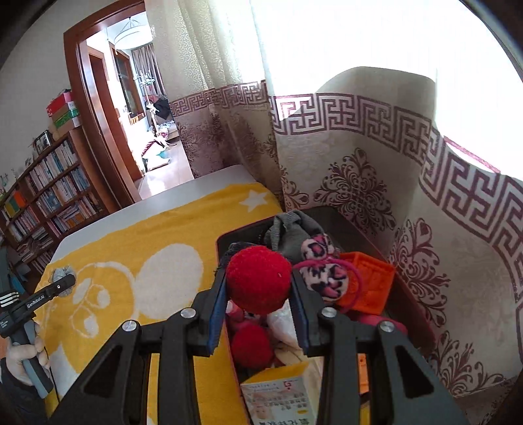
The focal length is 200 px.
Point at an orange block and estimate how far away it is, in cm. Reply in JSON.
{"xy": [369, 281], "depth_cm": 16.4}
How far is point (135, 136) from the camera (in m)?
2.582
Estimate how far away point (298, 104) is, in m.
0.191
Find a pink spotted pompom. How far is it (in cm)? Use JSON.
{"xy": [322, 280], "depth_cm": 14.8}
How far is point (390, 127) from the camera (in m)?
0.158
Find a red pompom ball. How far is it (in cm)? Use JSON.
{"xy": [258, 281], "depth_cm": 10.3}
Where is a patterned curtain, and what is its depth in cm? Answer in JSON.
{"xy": [360, 183], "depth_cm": 25.0}
